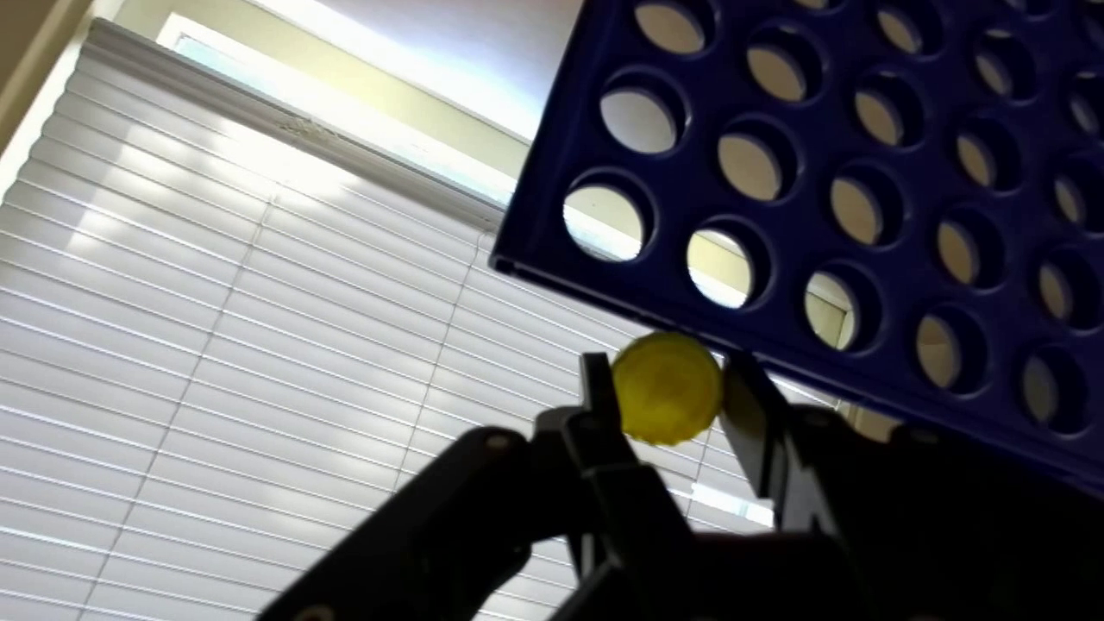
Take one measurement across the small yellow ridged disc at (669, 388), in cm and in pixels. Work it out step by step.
Physical span ≈ 2.6 cm
Edge pixels: (658, 332), (680, 442)
Span in pixels = √((680 − 658)² + (442 − 332)²) = 112 px
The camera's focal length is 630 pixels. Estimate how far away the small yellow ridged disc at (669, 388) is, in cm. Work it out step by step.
Distance from the camera = focal length × physical span ÷ span in pixels = 630 × 2.6 ÷ 112 = 14.6 cm
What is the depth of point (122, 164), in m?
0.536
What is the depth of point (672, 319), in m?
0.148
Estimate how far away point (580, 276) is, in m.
0.145
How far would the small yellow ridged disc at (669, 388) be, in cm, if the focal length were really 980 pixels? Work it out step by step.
Distance from the camera = focal length × physical span ÷ span in pixels = 980 × 2.6 ÷ 112 = 22.8 cm
